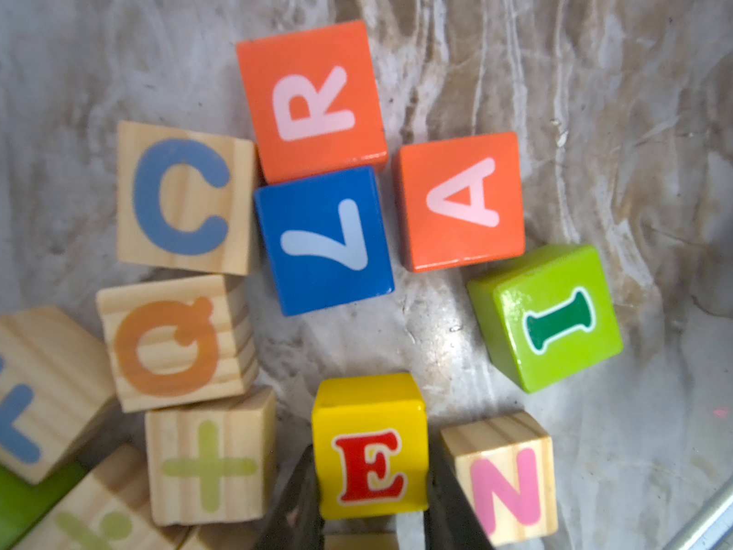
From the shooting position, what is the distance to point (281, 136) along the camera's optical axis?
7.4 cm

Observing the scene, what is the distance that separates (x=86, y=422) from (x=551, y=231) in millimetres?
136

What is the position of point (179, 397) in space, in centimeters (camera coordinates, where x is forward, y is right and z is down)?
(7.8, -4.7, 2.9)

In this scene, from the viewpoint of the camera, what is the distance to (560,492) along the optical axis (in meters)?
0.103

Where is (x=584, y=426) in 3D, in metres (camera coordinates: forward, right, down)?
(0.101, 0.075, 0.048)

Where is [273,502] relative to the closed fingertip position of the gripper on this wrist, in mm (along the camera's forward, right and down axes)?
(3, -33, 13)

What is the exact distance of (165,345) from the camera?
0.077 metres

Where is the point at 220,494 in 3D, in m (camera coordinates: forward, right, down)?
(0.081, -0.039, 0.054)

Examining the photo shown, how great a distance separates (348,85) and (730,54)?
118 mm

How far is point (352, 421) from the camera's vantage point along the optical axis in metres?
0.076

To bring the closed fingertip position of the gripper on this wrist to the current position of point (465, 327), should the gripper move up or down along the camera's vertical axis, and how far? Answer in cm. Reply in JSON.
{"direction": "up", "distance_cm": 3.8}

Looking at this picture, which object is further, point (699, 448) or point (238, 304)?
point (699, 448)

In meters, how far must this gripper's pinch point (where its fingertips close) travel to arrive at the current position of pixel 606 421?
0.079

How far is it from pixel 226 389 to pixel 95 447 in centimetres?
5.1

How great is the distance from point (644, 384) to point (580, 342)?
5.0 centimetres

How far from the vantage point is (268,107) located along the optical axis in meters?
0.073

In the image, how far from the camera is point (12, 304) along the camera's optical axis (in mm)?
88

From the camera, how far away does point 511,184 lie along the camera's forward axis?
0.077 metres

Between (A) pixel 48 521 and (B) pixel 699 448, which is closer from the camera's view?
(A) pixel 48 521

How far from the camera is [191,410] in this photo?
0.079m

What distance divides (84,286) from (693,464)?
0.677 ft

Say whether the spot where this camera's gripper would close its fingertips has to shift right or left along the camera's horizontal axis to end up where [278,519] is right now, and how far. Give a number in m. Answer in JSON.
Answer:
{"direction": "left", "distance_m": 0.023}

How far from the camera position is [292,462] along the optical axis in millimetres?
97

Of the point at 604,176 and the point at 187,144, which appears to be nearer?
the point at 187,144

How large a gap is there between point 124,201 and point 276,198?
3.4 centimetres
